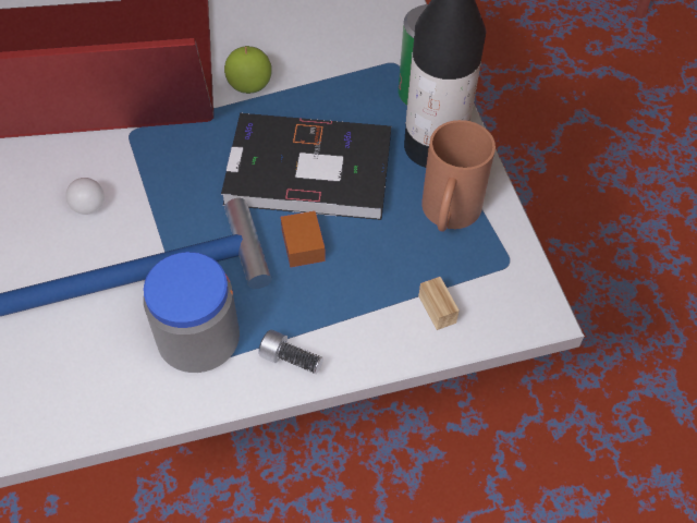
> the depth at the surface at 237,275? I need it in cm. Return JSON.
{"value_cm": 100.5}
> Distance, the surface at 315,130 to the bolt seen at 288,352? I need it in cm. Return JSON.
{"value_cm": 30.6}
> How much distance separates the camera from the jar seen at 191,312? I need it in cm. Return JSON.
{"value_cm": 85.4}
> Can you tell how far the mug seen at 456,182 is from the camera? I need it in cm. Return JSON.
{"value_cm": 97.2}
> What's the straight distance from the surface at 237,275 over to the block seen at 438,303? I need it in cm. Return JSON.
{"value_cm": 22.6}
> Between the surface at 184,354 and the surface at 315,130, which is nearer the lens? Return JSON.
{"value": "surface at 184,354"}
